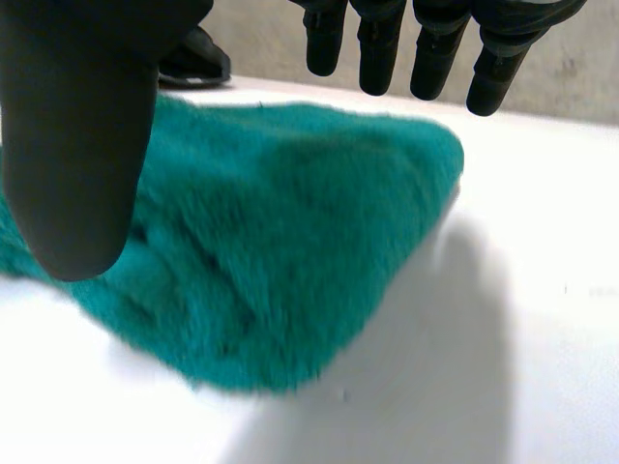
Is it the surface at <465, 161> or the towel @ <271, 250> that's farther from the camera?
the surface at <465, 161>
Is it the surface at <103, 288> or the surface at <323, 352> that's farther from the camera?
the surface at <103, 288>
Is it the surface at <359, 343> or the surface at <292, 255> that's farther from the camera?
the surface at <359, 343>
